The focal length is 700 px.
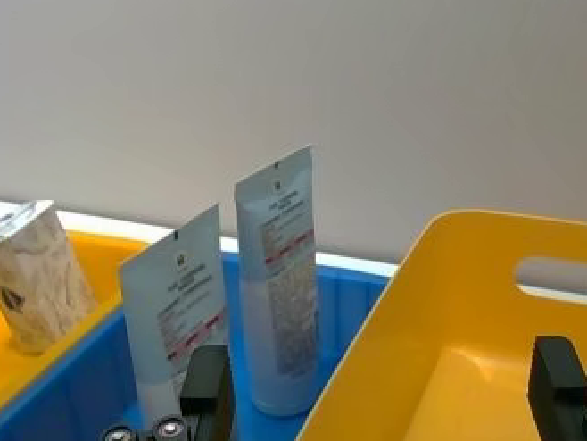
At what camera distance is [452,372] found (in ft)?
1.52

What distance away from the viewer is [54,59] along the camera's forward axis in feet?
2.29

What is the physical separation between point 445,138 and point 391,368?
0.863 ft

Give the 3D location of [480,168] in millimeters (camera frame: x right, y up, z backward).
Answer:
(158, 43, -586)

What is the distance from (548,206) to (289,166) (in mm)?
295

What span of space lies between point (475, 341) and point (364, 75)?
0.24 m

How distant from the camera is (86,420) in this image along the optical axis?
1.394 ft

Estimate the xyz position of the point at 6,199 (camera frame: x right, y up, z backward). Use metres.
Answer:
(-0.315, 0.022, -0.805)

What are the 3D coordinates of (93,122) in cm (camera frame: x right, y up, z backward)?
(-19.3, 9.4, -71.4)

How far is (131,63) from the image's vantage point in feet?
2.19

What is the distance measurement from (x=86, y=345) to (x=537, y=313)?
0.28m

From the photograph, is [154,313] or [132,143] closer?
[154,313]

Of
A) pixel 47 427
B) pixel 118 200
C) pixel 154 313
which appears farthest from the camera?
pixel 118 200

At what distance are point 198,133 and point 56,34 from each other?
160 millimetres

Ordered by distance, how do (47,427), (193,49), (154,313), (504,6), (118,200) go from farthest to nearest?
(118,200) → (193,49) → (504,6) → (47,427) → (154,313)

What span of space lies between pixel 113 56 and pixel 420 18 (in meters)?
0.29

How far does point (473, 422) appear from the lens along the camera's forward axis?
0.42 m

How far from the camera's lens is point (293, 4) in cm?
58.6

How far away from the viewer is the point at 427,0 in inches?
21.41

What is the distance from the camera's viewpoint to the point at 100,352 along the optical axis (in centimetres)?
43.5

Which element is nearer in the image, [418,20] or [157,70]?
[418,20]

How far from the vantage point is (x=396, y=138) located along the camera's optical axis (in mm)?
602
